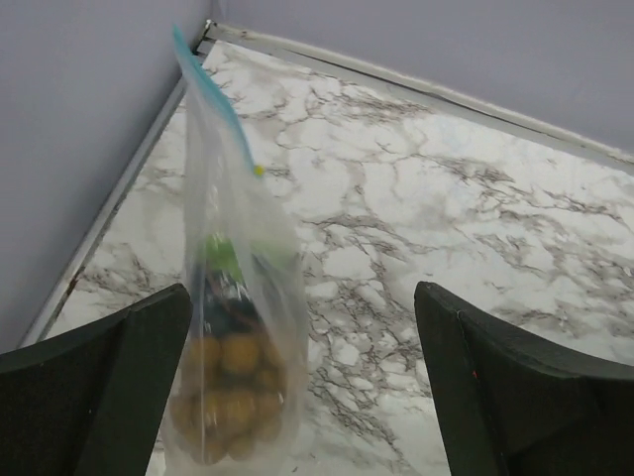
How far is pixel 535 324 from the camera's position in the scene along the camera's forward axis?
1.414ft

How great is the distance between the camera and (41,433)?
0.069 meters

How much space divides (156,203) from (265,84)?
0.214 m

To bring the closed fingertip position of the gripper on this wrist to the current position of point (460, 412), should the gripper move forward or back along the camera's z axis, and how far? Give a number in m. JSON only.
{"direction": "back", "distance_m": 0.044}

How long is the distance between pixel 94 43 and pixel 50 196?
153 millimetres

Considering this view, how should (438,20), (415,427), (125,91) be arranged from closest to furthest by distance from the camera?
(415,427) < (125,91) < (438,20)

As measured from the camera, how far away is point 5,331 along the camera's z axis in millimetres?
377

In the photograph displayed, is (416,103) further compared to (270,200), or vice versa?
(416,103)

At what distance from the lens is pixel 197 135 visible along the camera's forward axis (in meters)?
0.463

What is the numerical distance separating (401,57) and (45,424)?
1.840 ft

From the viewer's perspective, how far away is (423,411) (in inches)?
15.31

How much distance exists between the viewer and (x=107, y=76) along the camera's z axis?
395 mm

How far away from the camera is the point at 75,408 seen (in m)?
0.078

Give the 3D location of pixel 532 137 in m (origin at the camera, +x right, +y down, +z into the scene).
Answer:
(0.290, -0.145, 0.526)

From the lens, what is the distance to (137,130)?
0.475 m

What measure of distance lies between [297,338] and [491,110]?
1.339 ft

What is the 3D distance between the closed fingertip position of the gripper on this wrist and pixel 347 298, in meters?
0.279

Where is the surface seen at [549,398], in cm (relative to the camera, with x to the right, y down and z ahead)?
(3.8, 2.6, 6.5)

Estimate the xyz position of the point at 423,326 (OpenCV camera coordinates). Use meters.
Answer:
(0.038, 0.031, 0.143)

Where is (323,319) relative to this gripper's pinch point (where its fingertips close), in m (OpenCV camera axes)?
(0.010, 0.062, 0.263)

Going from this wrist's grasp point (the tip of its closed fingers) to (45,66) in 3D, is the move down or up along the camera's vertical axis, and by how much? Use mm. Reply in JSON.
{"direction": "up", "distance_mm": 167}

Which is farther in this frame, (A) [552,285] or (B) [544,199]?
(B) [544,199]

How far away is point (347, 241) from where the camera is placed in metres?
0.445

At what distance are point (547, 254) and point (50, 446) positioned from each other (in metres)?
0.508

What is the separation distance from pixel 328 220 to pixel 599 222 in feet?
1.134

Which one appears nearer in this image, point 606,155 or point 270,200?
point 270,200

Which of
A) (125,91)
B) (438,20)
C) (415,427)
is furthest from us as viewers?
(438,20)
